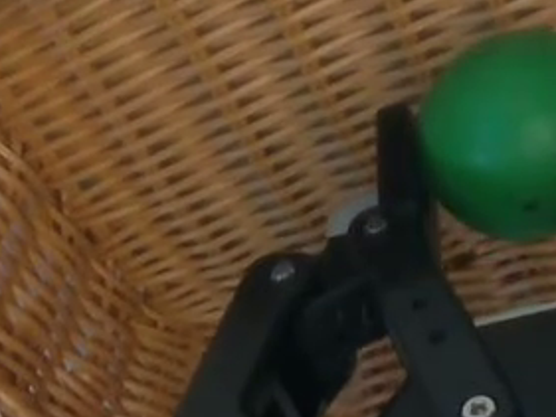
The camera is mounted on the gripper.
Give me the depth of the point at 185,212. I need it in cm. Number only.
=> 34.8
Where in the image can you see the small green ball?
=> 527,135
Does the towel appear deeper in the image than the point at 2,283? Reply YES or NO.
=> Towel not found.
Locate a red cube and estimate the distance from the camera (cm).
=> No red cube visible.
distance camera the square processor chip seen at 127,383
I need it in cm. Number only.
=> Can't see any square processor chip.
